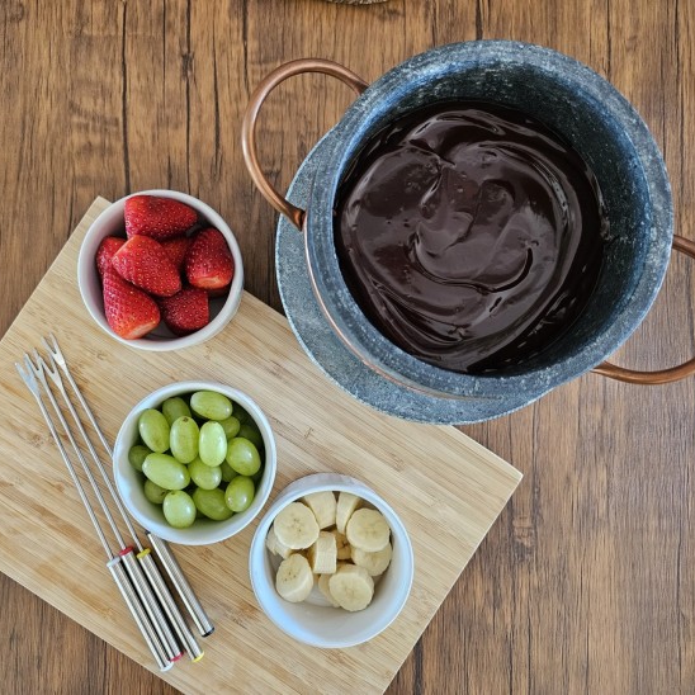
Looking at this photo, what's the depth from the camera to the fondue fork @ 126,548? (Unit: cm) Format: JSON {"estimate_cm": 81.8}
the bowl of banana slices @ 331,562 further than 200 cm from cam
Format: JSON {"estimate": false}
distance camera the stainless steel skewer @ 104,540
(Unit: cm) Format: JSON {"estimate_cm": 81.4}
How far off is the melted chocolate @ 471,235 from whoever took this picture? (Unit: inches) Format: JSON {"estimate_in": 24.5}
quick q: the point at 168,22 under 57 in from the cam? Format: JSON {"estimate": true}
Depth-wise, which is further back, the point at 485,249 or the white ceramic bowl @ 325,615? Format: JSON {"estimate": "white ceramic bowl @ 325,615"}
